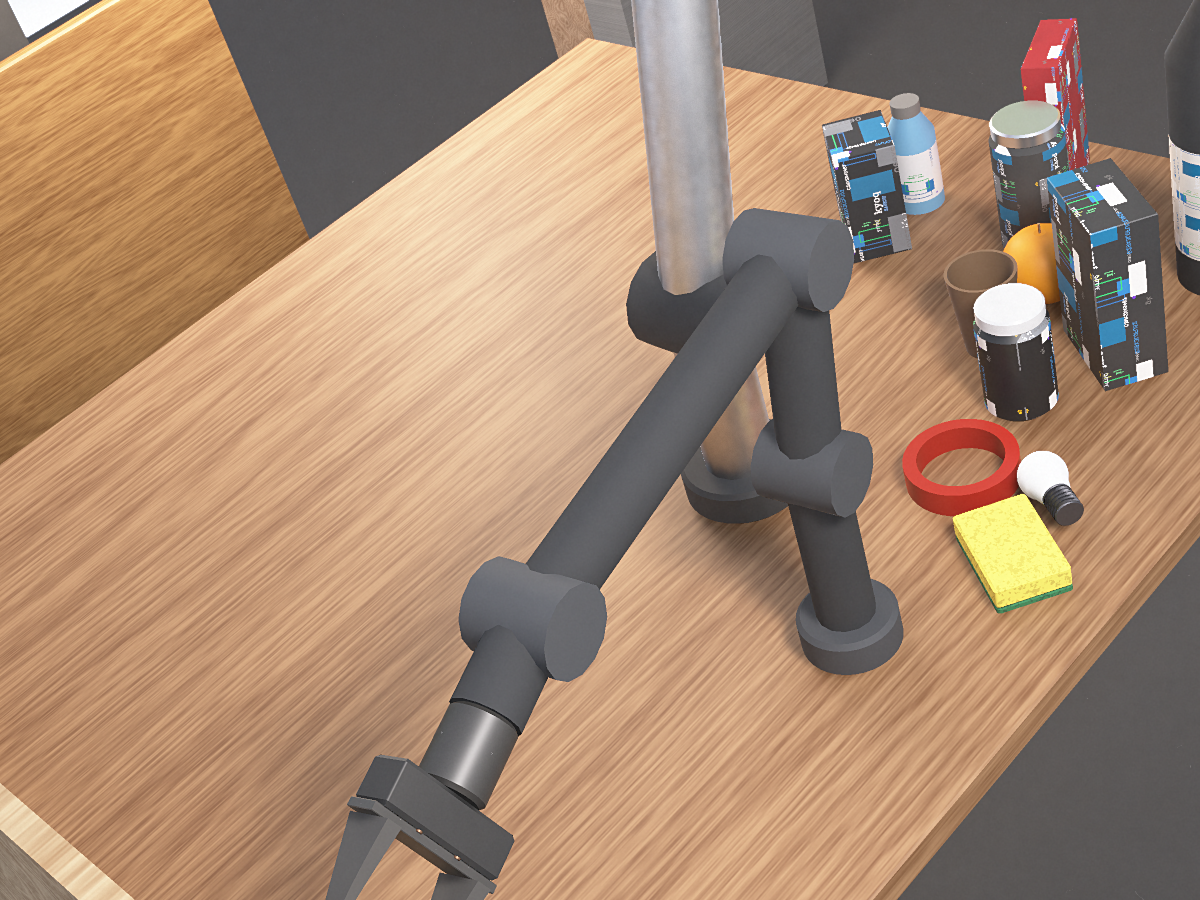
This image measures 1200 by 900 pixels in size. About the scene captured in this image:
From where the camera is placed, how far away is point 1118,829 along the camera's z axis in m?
2.33

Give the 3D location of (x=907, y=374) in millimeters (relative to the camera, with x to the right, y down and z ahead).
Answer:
(289, -71, 1657)

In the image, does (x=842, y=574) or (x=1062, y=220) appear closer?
(x=842, y=574)

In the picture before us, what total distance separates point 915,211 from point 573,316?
377mm

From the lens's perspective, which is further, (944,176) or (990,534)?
(944,176)

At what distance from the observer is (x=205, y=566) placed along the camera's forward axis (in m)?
1.71

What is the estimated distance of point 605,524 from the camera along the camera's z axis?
43.14 inches

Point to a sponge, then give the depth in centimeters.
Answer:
[1012,553], 140.8 centimeters

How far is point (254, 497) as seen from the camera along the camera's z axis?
5.808 ft

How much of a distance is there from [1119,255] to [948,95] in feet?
8.15

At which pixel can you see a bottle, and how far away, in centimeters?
(916,155), 180.8 centimeters

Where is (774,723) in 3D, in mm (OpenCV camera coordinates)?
(136, 213, 1372)

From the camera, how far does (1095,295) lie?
4.932 feet

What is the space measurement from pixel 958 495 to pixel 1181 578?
1.30 m

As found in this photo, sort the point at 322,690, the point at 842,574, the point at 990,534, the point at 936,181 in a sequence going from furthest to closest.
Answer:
the point at 936,181
the point at 322,690
the point at 990,534
the point at 842,574

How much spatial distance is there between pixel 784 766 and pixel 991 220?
0.72m

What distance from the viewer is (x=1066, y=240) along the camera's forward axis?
1541mm

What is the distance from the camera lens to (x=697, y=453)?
1.59 metres

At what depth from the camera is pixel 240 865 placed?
1.40 meters
